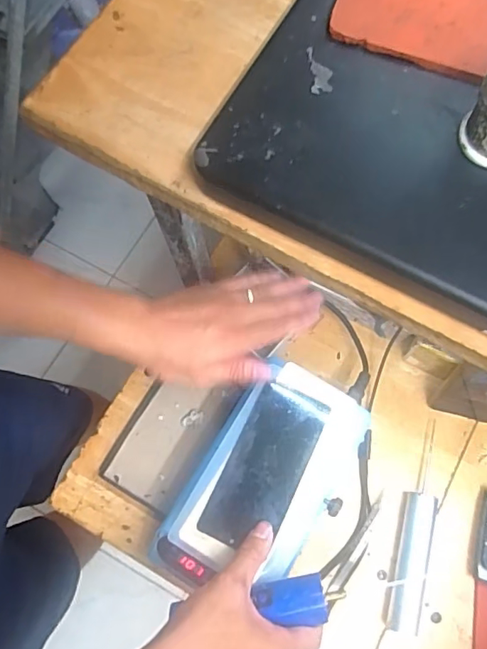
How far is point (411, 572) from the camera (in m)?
0.554
